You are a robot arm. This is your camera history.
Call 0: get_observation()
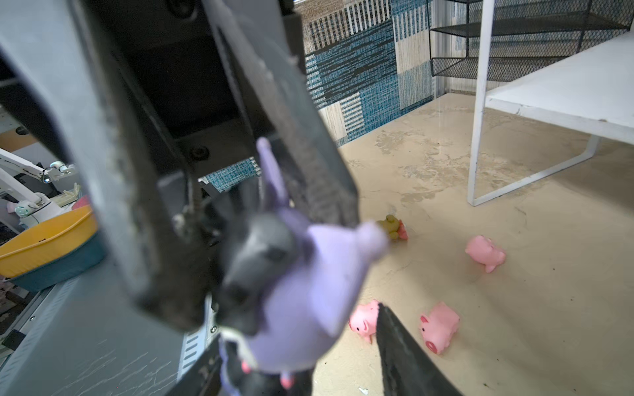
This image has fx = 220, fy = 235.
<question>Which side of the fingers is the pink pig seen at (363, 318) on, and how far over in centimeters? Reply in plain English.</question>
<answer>5.8 centimeters to the right, roughly.</answer>
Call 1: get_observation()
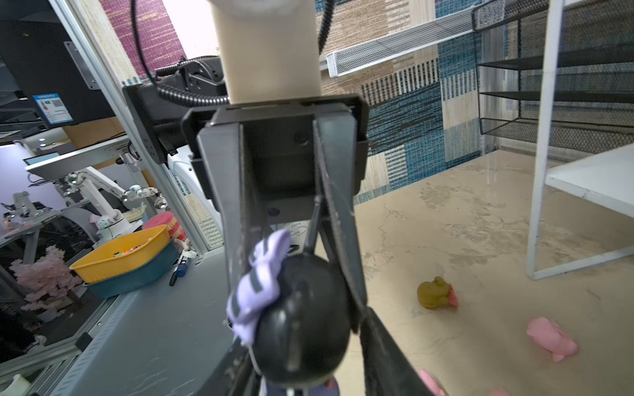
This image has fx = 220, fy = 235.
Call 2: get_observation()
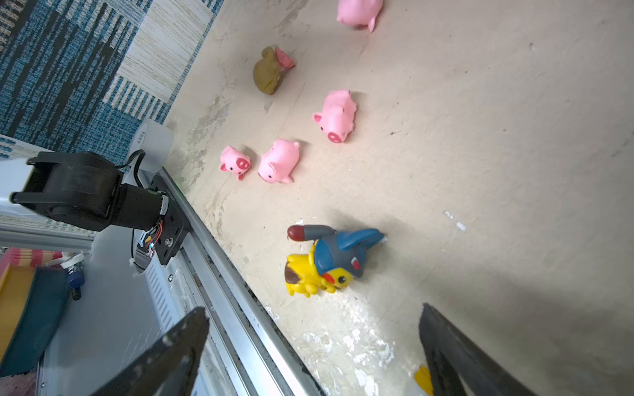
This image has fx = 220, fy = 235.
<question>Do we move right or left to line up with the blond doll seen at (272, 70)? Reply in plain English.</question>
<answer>Left, as far as I can tell.</answer>
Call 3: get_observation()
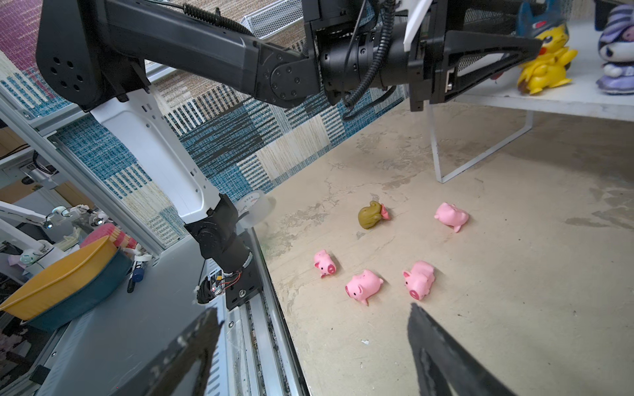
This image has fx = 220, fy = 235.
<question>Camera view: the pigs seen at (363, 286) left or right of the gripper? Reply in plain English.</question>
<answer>Right, that's it.</answer>
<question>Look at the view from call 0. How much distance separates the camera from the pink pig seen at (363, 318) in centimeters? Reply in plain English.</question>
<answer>25.1 centimeters or so.</answer>
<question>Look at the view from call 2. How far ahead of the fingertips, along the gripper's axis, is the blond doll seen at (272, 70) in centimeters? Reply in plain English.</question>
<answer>24.6 centimeters forward.</answer>
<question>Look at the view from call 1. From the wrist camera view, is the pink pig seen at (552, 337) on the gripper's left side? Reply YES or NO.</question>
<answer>NO</answer>
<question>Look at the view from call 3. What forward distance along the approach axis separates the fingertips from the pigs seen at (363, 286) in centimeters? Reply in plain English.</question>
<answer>Approx. 15.3 centimeters.</answer>
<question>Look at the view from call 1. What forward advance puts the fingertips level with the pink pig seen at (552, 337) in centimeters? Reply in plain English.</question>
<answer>Approximately 8.6 centimeters.</answer>
